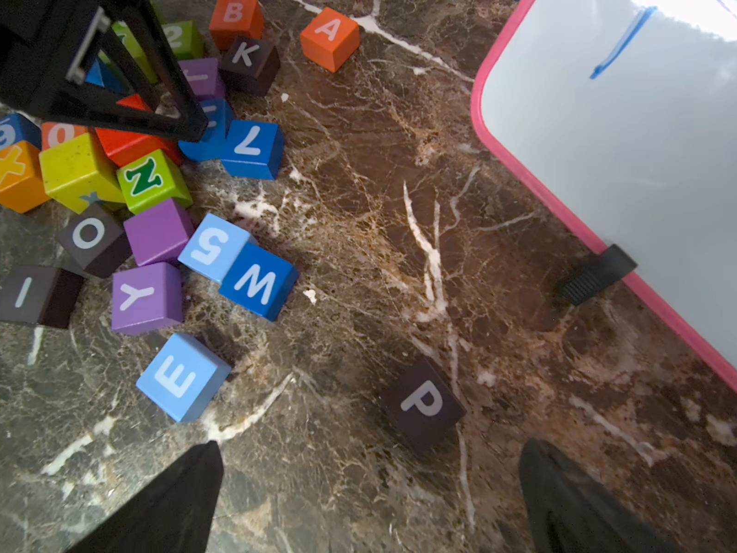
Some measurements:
**In the displayed image, does the whiteboard at (665, 152) lie down or up relative to the blue block at (180, 381)?**
up

**In the camera's frame, what displacement brings the yellow block at (79, 169) to where the blue block at (180, 381) is? Give left/right, up/down and forward/back. (Unit: millimetres) A rough figure will do.**
68 mm to the right; 102 mm down; 20 mm back

**For the yellow block at (79, 169) to end up at the whiteboard at (665, 152), does it shift right or left?**
right

**Is the blue block at (180, 381) narrow enough to fit in the gripper, which opens to 50 mm?**
yes

